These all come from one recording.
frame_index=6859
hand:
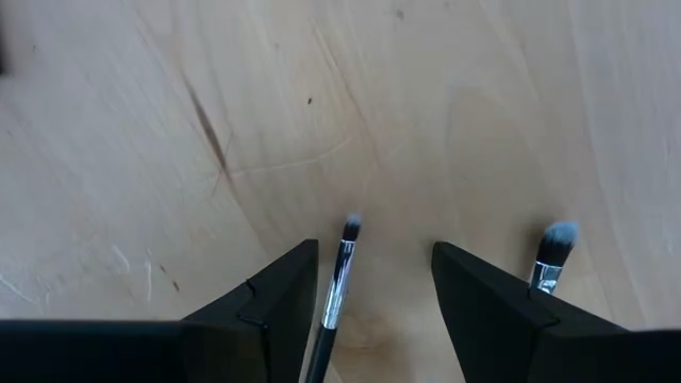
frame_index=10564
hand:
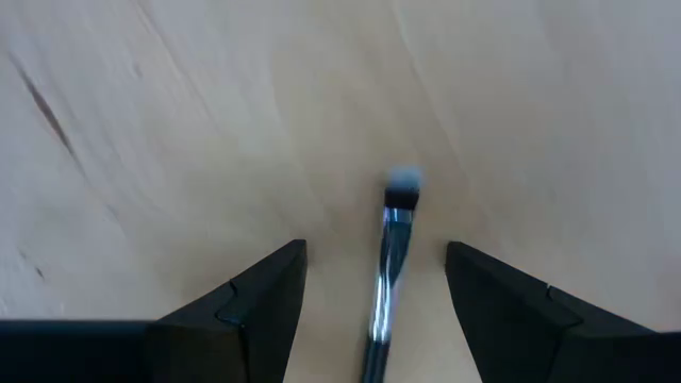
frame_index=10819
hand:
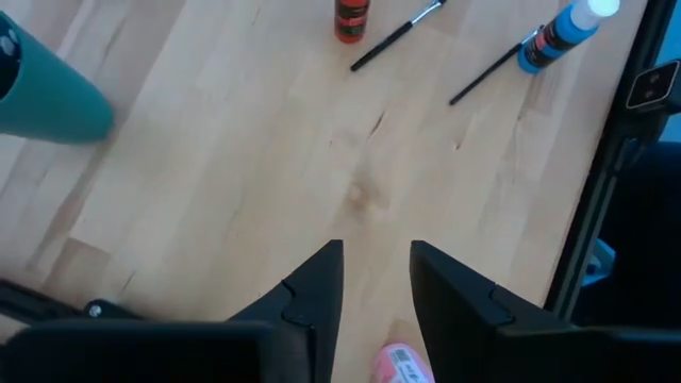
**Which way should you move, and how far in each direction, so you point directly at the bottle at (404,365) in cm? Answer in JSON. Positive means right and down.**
{"right_cm": 4.1, "down_cm": 17.8}

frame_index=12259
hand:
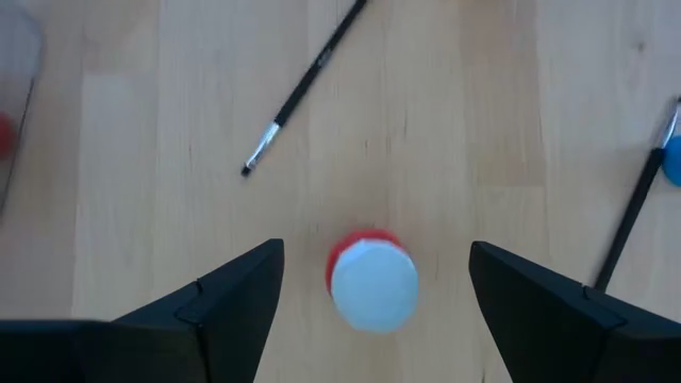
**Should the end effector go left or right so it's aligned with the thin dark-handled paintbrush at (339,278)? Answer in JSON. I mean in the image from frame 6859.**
{"value": "left"}

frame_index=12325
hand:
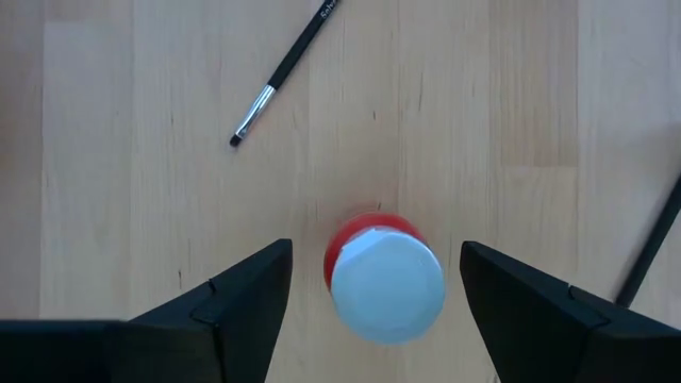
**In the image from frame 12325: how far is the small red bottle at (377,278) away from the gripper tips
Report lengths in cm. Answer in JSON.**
{"value_cm": 3.0}

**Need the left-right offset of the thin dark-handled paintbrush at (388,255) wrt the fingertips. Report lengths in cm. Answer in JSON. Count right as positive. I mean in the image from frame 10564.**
{"right_cm": 0.4}

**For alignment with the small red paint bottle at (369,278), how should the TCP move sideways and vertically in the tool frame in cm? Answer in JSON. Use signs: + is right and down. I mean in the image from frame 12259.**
{"right_cm": -0.2, "down_cm": 0.4}

